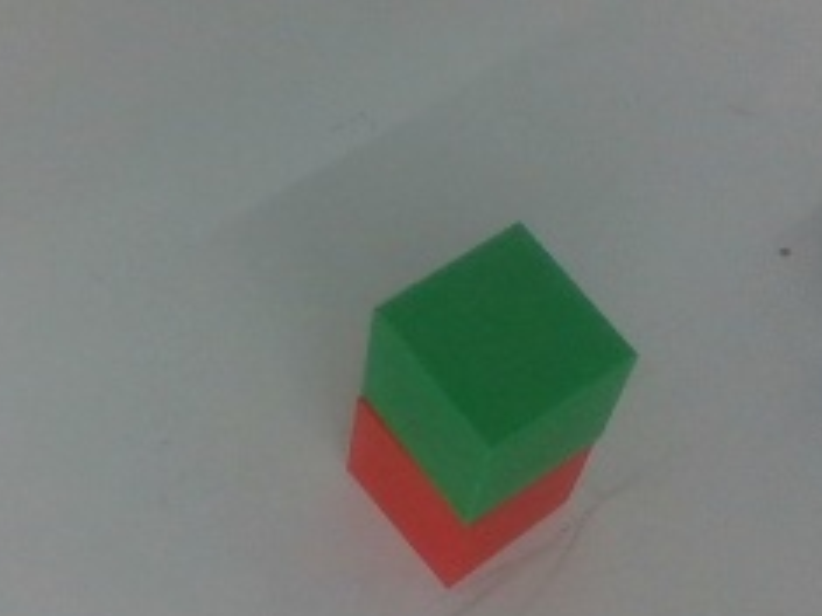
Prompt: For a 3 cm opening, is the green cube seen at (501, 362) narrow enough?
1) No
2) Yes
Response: 1

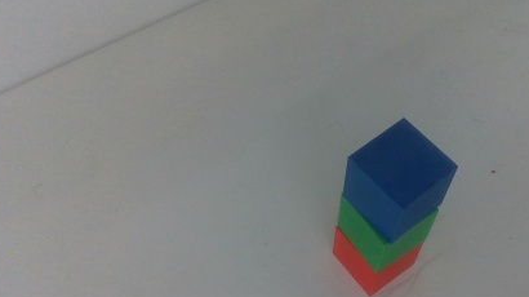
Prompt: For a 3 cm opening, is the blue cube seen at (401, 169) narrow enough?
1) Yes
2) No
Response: 2

